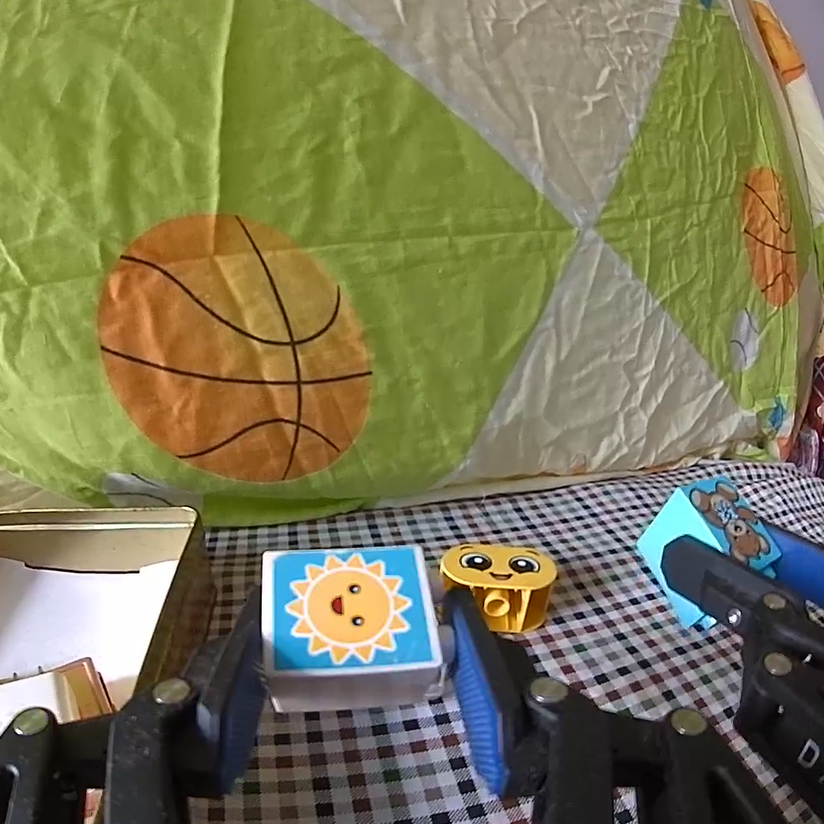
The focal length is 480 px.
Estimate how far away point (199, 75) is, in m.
0.181
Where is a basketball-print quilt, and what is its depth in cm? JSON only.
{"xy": [270, 226], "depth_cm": 22.9}
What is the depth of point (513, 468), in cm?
35.0
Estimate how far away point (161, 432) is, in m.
0.254
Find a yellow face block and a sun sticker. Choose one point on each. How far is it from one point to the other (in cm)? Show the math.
Yellow face block: at (512, 580), depth ≈ 22.9 cm
Sun sticker: at (349, 608), depth ≈ 10.1 cm
Difference across the image ≈ 8.2 cm
Depth difference = 22.9 − 10.1 = 12.8 cm
Straight-line distance = √(difference across the image² + depth difference²) = √(8.2² + 12.8²) = 15.2 cm
